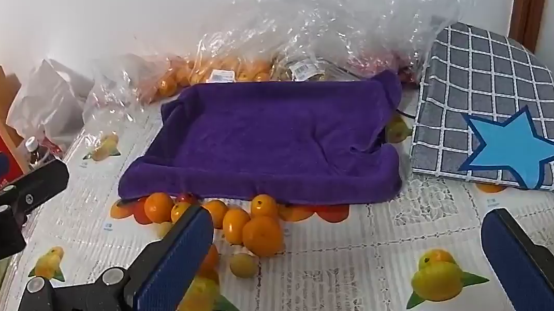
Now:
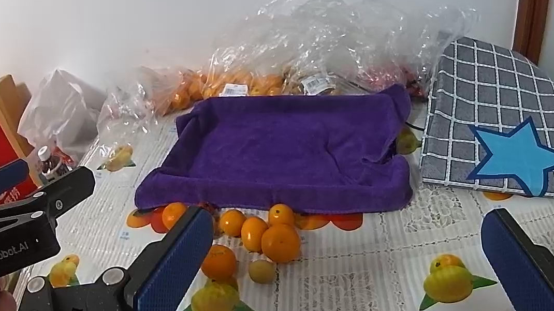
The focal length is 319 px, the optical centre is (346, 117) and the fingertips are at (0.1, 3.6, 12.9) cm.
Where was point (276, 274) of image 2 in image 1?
[258, 268]
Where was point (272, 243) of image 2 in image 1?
[253, 236]
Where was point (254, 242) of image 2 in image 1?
[236, 234]
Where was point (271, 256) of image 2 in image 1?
[252, 249]
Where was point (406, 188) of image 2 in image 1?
[395, 178]
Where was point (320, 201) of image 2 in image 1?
[305, 192]
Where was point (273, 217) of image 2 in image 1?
[255, 208]
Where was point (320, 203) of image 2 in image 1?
[305, 194]
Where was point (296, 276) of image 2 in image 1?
[279, 270]
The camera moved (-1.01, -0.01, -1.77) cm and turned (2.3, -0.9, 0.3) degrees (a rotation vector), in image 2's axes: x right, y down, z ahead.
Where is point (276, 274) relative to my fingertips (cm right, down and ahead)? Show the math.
Same point in image 1: (258, 268)
Lens distortion: too large to triangulate
Depth by eye ~ 30.9 cm
Right of the camera ~ -7.6 cm
Down from the camera ~ 16.9 cm
Offset = (right, down, depth) - fingertips = (-7.6, 16.9, 30.9) - (0.1, 3.6, 12.9) = (-7.7, 13.3, 18.0) cm
Between the fingers? no
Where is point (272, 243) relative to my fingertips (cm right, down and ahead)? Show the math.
Same point in image 1: (253, 236)
Lens distortion: too large to triangulate
Depth by eye ~ 30.8 cm
Right of the camera ~ -7.8 cm
Down from the camera ~ 13.1 cm
Offset = (right, down, depth) - fingertips = (-7.8, 13.1, 30.8) - (0.1, 3.6, 12.9) = (-7.9, 9.5, 17.9) cm
Between the fingers? no
